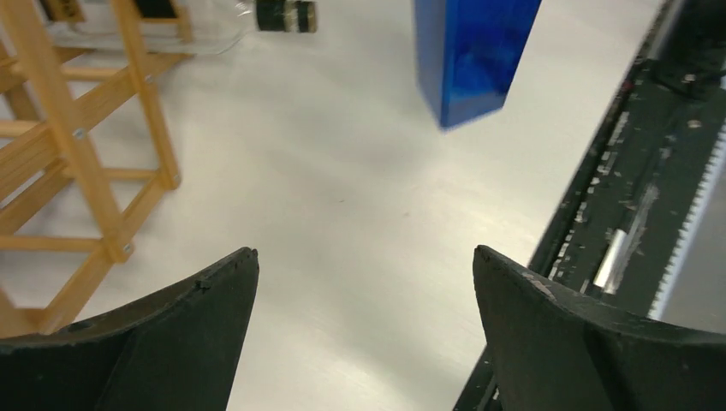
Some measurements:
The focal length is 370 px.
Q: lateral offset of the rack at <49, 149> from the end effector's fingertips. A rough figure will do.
I'd say 20cm to the left.
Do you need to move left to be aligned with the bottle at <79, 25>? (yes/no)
Yes.
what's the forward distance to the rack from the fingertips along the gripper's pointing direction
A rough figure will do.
10cm along the approach axis.
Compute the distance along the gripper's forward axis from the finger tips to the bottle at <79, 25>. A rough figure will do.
26cm along the approach axis.
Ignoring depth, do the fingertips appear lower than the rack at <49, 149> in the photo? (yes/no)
Yes.
